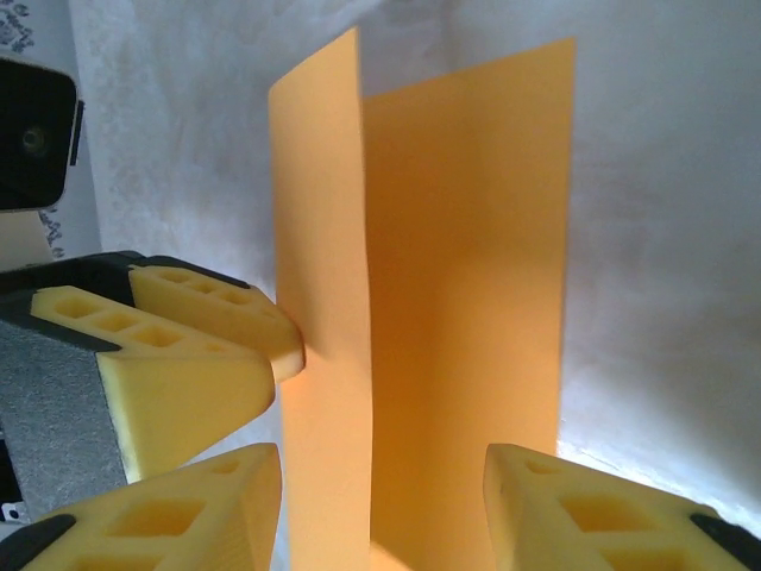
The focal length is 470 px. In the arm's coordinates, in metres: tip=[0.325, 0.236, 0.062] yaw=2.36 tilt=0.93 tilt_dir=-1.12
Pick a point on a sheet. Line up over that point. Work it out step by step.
Sheet: at (476, 297)
Spot straight below the gripper: (533, 401)
Offset right in the image ≈ -0.020 m
Offset up in the image ≈ 0.026 m
Image right, in the arm's axes = (cos(yaw), sin(yaw)) = (cos(2.36), sin(2.36)) = (-0.710, 0.704)
Image up, in the arm's axes = (-sin(yaw), cos(yaw)) = (-0.704, -0.710)
Move = offset right * image right + offset up * image up = -0.020 * (-0.710, 0.704) + 0.026 * (-0.704, -0.710) = (-0.004, -0.033) m
Target = tip + move = (0.325, 0.236) + (-0.004, -0.033) = (0.321, 0.203) m
Length of the move = sqrt((-0.004)^2 + (-0.033)^2) = 0.033 m
Lined up to begin with (within 0.02 m)? 0.033 >= 0.02, so no
